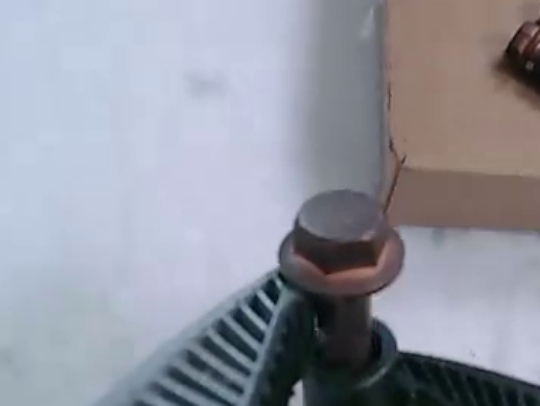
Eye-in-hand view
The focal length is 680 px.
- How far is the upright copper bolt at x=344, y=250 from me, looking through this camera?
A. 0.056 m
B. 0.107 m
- B
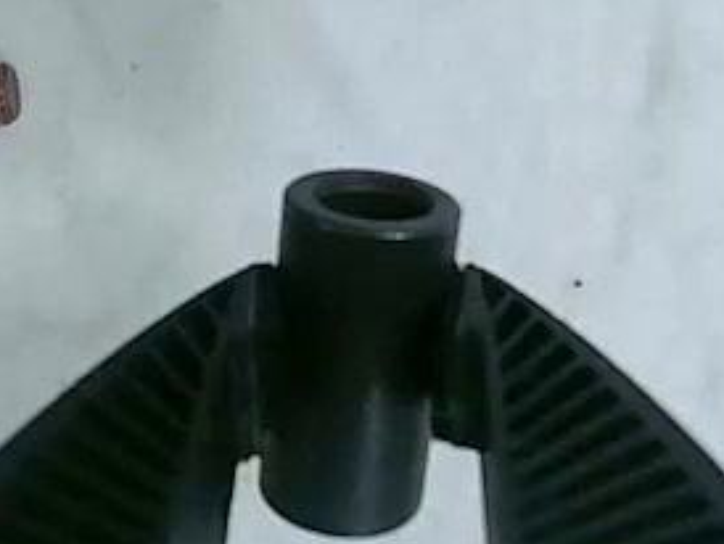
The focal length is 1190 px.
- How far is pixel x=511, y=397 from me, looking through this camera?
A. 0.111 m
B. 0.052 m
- A
